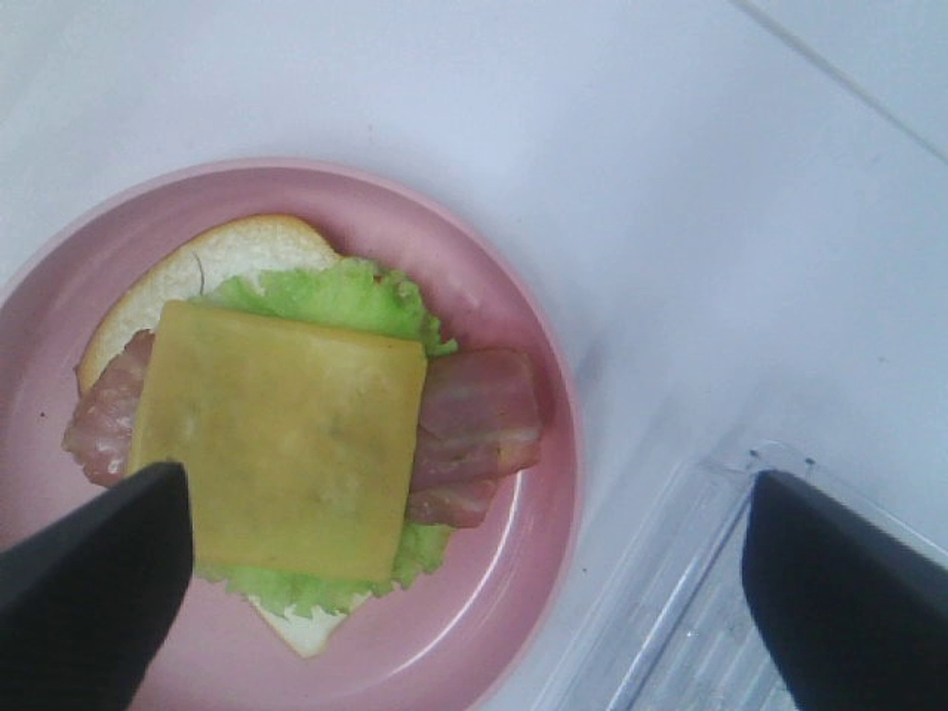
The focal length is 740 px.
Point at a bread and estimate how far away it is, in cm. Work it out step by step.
Location: (252, 245)
Opposite edges: (91, 339), (309, 226)
Span in pixels = √((309 - 91)² + (339 - 226)²) = 246 px
Physical span ≈ 7.8 cm
Depth = focal length · physical span / span in pixels = 740 · 7.8 / 246 = 23.5 cm
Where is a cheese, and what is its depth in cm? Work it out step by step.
Location: (288, 418)
Opposite edges: (135, 422), (411, 469)
Span in pixels = √((411 - 135)² + (469 - 422)²) = 280 px
Physical span ≈ 8.6 cm
Depth = focal length · physical span / span in pixels = 740 · 8.6 / 280 = 22.7 cm
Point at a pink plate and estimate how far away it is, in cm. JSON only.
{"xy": [433, 645], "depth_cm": 27.4}
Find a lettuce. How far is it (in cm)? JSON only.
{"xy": [353, 295], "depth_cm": 24.8}
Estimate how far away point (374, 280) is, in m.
0.252
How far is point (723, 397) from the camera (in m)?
0.299
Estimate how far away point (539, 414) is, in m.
0.275
